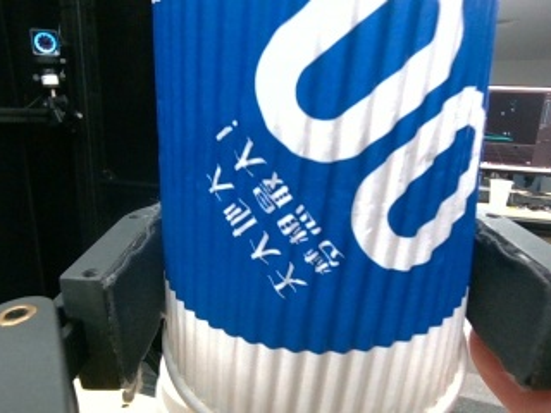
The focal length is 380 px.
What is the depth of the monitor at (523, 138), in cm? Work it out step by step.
Actual size ≈ 34.6 cm
Edges: (520, 173), (529, 87)
Apparent size = sqrt((529 - 520)^2 + (173 - 87)^2) = 86 px
Distance = focal length * actual size / apparent size = 380 * 34.6 / 86 = 152.9 cm
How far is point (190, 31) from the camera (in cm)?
5.6
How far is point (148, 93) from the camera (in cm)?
123.2
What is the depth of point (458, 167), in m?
0.06
